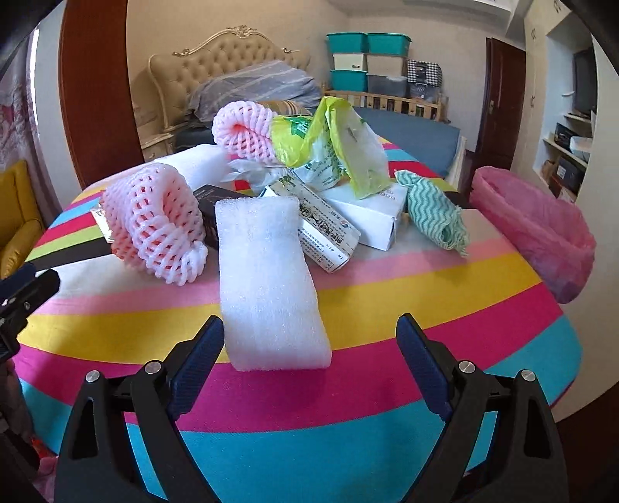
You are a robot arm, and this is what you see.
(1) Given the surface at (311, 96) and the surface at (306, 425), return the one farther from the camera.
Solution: The surface at (311, 96).
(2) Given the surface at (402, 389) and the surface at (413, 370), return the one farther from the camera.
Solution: The surface at (402, 389).
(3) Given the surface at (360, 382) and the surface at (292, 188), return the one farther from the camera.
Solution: The surface at (292, 188).
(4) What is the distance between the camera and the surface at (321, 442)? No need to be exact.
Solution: 92 mm.
